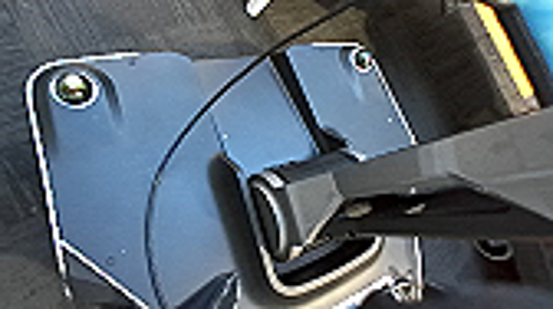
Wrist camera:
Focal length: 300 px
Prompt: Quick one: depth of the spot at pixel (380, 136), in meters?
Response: 0.602

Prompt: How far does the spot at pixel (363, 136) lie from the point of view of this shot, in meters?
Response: 0.581

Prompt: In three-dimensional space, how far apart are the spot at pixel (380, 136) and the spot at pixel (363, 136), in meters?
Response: 0.045

